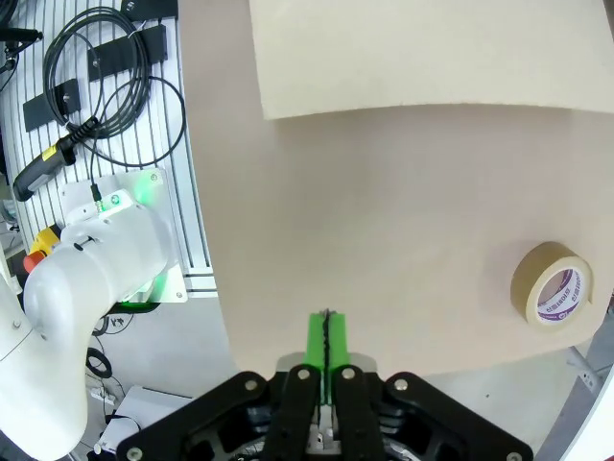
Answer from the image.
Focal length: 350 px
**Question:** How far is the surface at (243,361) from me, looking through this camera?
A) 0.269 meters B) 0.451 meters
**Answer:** B

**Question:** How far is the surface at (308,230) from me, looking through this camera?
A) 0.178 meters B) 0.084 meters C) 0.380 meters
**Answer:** C

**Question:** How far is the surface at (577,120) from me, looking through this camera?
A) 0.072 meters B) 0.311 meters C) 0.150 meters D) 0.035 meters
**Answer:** B

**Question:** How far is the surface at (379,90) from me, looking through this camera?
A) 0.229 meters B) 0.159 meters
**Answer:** A

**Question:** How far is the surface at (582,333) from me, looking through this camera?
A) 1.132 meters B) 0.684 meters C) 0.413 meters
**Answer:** C

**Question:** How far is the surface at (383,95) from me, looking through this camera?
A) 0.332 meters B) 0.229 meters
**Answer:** B

